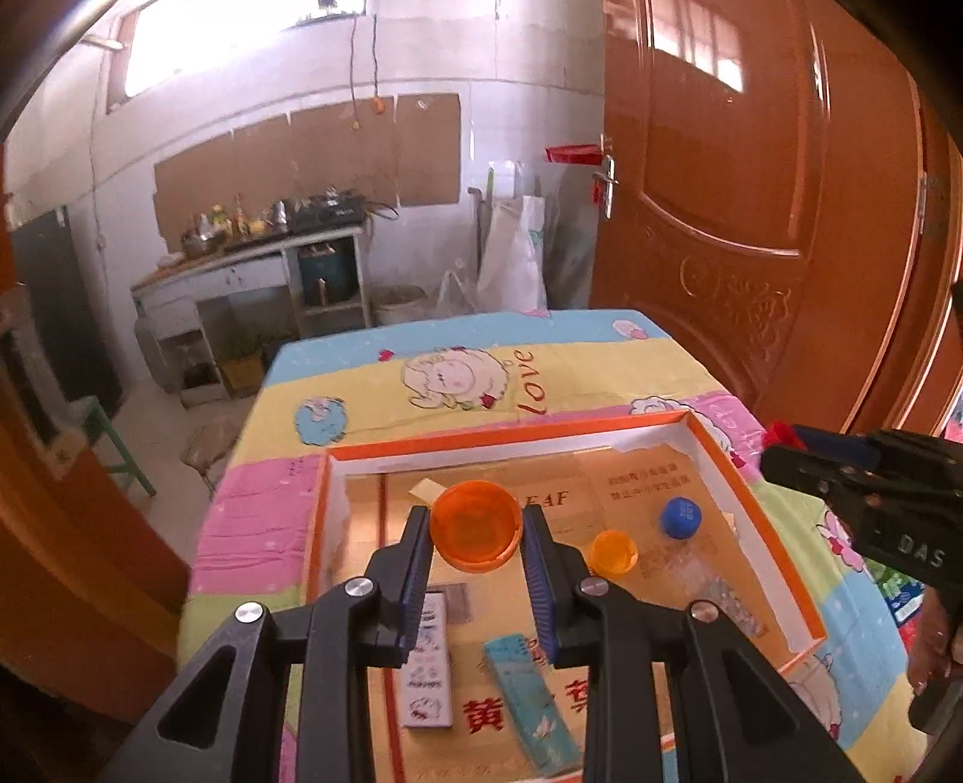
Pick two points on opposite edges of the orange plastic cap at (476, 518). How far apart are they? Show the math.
True span ≈ 3.0 cm
Edge pixels: (476, 480), (476, 572)
Span in the image = 572 - 480 = 92 px
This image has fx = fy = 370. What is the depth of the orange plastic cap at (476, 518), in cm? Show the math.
Depth = focal length × true span / span in the image = 370 × 3.0 / 92 = 12.1 cm
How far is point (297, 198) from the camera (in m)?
1.516
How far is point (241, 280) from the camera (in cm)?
127.7
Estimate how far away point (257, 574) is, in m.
0.200
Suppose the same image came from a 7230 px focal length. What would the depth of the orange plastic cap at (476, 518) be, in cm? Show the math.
Depth = focal length × true span / span in the image = 7230 × 3.0 / 92 = 235.8 cm
